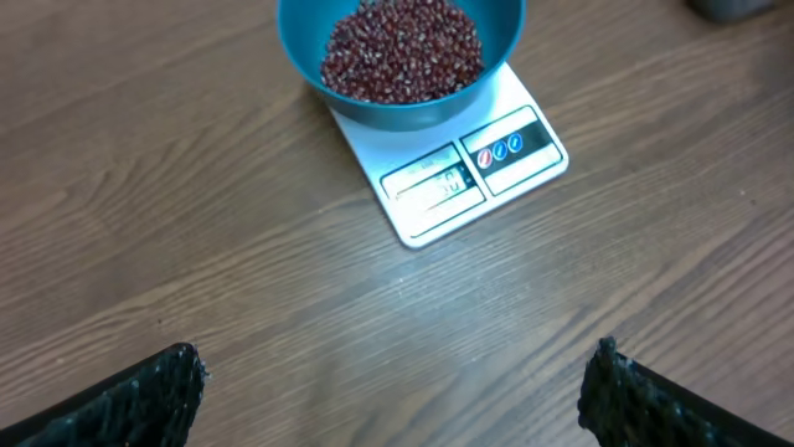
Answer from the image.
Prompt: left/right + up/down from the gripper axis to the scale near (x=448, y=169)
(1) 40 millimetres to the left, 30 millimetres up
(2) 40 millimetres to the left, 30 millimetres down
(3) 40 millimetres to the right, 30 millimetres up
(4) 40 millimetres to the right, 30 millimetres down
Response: 4

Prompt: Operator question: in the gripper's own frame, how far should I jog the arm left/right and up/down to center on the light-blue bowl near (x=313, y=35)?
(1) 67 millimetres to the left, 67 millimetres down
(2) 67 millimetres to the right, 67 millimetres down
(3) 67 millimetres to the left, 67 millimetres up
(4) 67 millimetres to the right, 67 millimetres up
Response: 3

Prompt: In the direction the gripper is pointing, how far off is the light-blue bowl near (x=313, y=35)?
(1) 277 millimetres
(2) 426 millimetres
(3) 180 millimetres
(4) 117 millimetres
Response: 1

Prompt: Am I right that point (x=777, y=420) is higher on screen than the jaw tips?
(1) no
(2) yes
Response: 1

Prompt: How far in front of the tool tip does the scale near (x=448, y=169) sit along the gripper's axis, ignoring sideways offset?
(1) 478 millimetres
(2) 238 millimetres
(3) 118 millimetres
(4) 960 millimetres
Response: 2

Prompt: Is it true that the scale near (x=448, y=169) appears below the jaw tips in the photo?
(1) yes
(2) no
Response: 2

